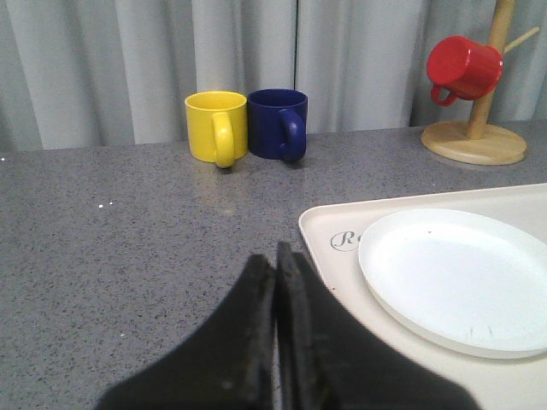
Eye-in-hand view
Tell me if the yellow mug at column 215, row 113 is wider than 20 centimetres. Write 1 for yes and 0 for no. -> 0
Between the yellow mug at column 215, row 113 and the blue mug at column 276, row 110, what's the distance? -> ~8.2 centimetres
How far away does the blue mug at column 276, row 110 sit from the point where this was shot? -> ~57.2 centimetres
